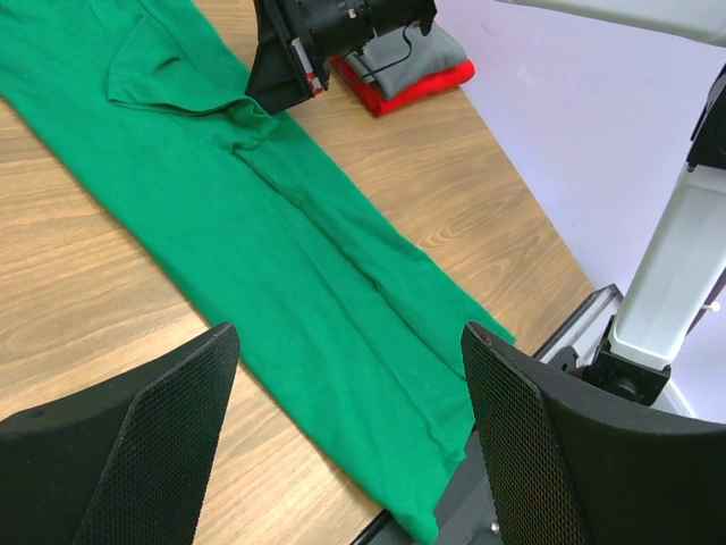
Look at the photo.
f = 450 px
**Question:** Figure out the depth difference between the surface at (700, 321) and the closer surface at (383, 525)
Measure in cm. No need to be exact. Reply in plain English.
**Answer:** 29 centimetres behind.

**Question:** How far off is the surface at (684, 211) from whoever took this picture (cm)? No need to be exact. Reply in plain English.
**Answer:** Maybe 34 centimetres.

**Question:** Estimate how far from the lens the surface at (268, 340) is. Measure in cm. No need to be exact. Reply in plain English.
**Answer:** The depth is 38 centimetres.

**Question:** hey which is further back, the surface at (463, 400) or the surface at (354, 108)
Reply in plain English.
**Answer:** I think the surface at (354, 108).

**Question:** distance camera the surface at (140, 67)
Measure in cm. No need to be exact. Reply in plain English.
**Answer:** It's roughly 41 centimetres from the lens.

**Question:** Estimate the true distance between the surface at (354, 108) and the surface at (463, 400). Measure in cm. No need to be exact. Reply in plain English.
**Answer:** Around 39 centimetres, point to point.

